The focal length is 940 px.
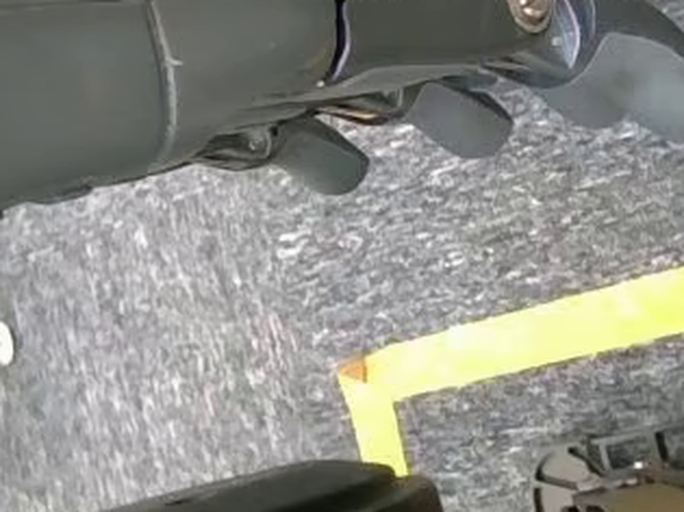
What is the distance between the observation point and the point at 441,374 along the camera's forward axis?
2.531 feet

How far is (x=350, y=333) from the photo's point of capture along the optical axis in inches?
32.67

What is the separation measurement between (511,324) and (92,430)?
0.539 metres

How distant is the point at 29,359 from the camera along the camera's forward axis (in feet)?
3.635

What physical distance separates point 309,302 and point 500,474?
237mm

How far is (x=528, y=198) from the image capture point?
72.0 cm

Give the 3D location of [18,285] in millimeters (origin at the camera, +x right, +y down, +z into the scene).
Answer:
(-361, 36, 1104)

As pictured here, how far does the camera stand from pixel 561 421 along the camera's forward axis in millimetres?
700

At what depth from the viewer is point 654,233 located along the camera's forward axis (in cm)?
65.1

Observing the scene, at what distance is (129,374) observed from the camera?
39.79 inches

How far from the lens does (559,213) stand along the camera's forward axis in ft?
2.304

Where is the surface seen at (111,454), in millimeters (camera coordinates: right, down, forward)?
(-247, 218, 1037)

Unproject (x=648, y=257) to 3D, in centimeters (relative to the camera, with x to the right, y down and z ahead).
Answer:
(22.0, 0.1, 65.4)

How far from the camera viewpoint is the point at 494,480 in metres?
0.741
